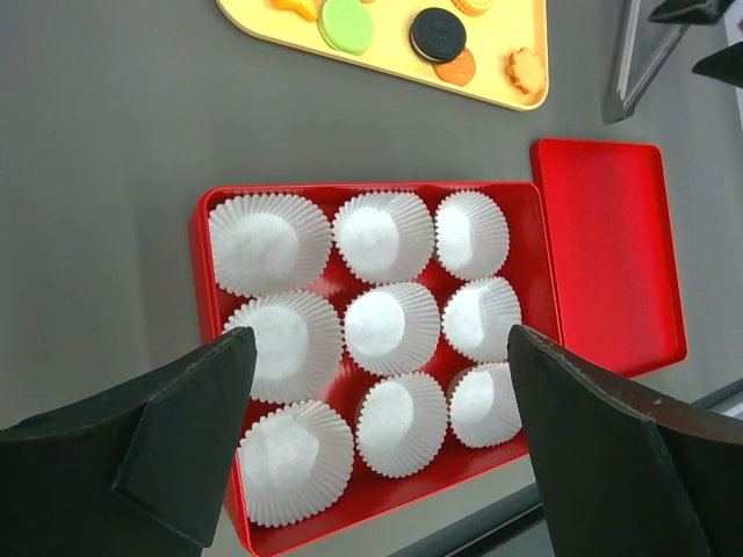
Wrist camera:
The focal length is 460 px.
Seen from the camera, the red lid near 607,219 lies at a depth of 18.7 inches.
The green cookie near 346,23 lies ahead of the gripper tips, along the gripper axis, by 11.2 inches.
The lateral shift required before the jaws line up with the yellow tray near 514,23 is 5.0 inches to the right.
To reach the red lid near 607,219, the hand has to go right.
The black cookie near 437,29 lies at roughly 14.5 inches from the camera.
